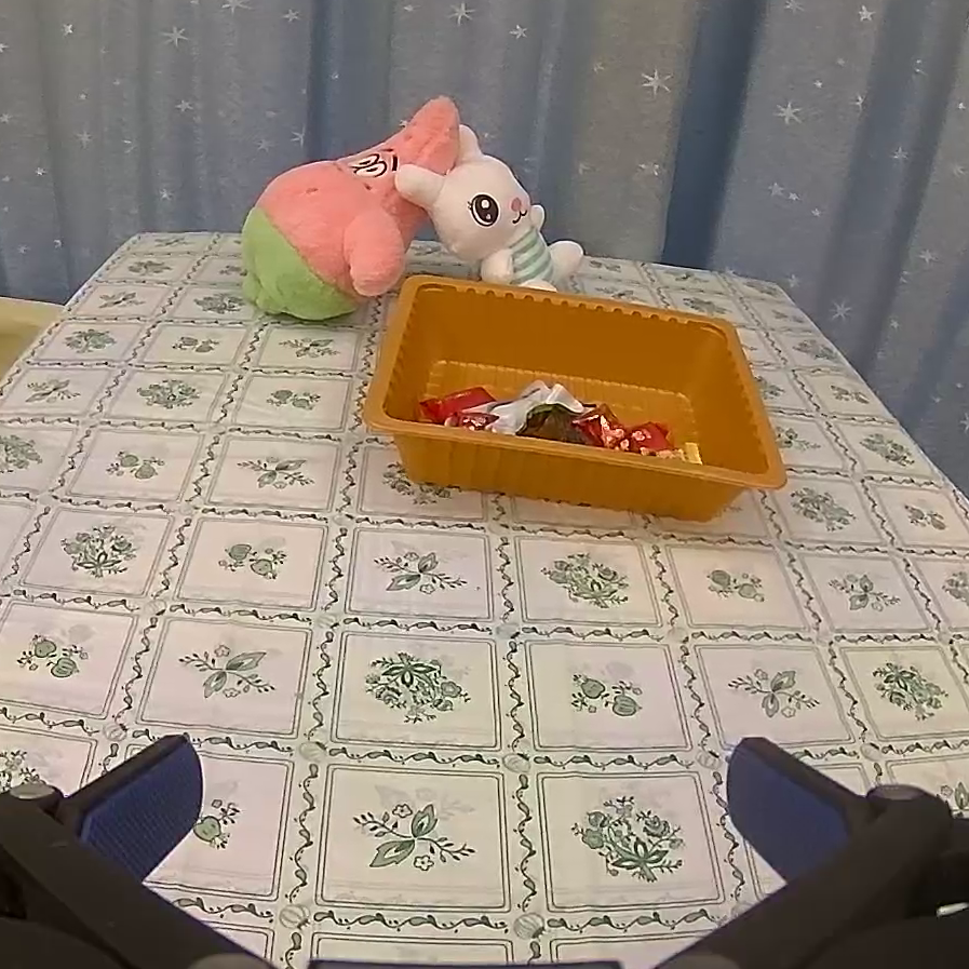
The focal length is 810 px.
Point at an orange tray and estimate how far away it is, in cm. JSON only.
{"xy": [676, 369], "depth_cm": 63.3}
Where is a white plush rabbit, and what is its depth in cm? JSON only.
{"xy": [484, 218], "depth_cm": 66.0}
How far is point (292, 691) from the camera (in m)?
0.400
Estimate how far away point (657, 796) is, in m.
0.373
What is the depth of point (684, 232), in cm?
93.7
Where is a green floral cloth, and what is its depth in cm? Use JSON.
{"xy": [466, 721], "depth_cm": 39.8}
